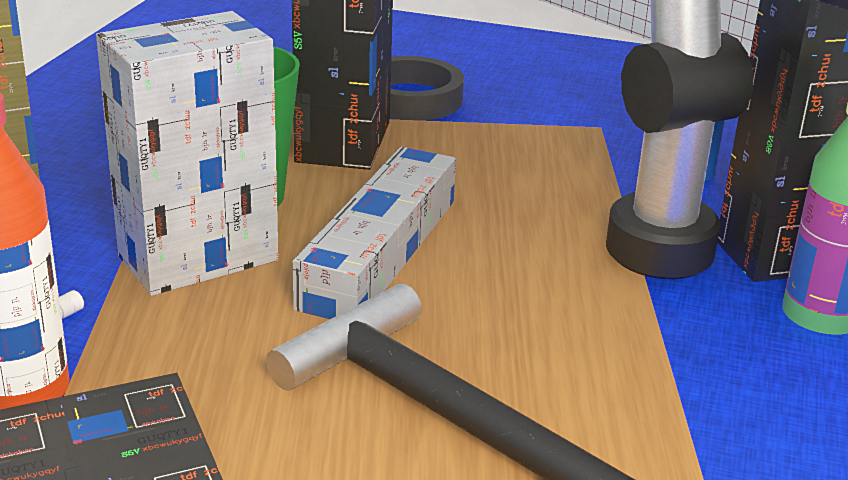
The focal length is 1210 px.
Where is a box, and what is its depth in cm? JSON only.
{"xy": [374, 233], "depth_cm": 82.6}
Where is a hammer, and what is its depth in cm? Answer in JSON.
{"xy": [429, 385], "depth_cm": 71.1}
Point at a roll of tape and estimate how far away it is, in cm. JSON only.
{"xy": [427, 76], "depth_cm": 116.0}
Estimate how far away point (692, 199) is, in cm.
85.3
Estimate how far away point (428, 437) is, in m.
0.703
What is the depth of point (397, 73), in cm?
115.9
